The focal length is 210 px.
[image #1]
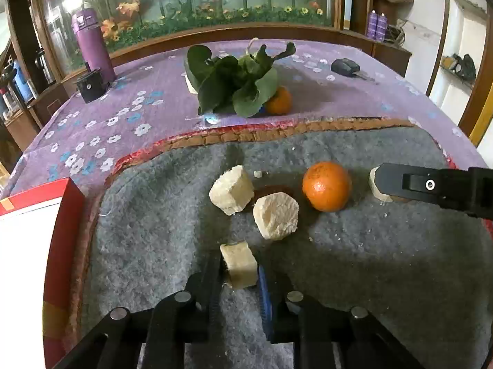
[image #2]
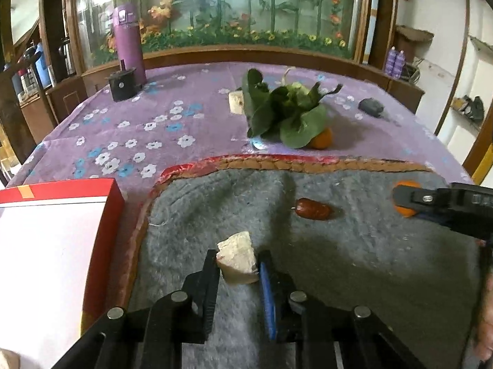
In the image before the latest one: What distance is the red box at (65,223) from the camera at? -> 13 centimeters
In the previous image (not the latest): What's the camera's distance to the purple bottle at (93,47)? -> 31 centimeters
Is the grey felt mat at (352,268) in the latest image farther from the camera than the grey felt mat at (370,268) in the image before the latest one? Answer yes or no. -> Yes
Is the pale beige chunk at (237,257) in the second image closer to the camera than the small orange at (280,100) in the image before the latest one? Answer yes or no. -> Yes
